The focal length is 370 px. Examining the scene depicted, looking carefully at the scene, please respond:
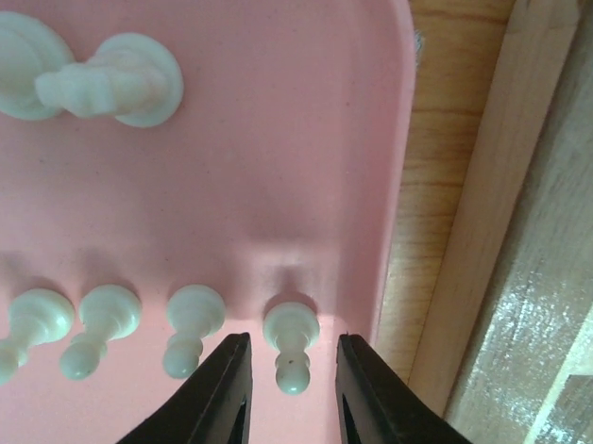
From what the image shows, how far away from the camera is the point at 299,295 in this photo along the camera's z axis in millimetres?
102

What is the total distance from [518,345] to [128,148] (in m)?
0.101

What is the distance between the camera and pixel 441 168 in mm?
92

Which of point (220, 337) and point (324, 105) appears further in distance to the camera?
point (220, 337)

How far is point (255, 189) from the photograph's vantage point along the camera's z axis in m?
0.089

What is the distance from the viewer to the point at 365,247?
9.1 centimetres

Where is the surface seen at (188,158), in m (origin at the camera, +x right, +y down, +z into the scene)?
(-0.025, -0.015, 0.085)

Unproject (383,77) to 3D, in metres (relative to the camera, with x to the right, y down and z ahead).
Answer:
(0.018, -0.029, 0.075)

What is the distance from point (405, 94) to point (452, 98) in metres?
0.022

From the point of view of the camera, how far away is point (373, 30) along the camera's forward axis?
73 mm

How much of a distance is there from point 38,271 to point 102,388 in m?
0.043

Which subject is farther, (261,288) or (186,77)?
(261,288)

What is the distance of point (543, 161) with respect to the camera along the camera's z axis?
0.068m

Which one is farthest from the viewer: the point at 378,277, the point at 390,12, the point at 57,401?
the point at 57,401

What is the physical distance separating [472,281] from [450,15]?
60 millimetres

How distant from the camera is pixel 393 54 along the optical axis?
7.0cm

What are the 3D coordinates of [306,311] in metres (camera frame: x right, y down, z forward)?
(0.003, 0.025, 0.102)

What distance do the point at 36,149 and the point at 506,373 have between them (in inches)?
4.81

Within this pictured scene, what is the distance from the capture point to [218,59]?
7.7cm

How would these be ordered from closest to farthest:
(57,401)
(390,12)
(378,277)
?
1. (390,12)
2. (378,277)
3. (57,401)

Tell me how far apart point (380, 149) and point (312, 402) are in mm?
84

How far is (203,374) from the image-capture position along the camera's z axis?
6.9 centimetres

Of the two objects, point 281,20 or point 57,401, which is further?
point 57,401
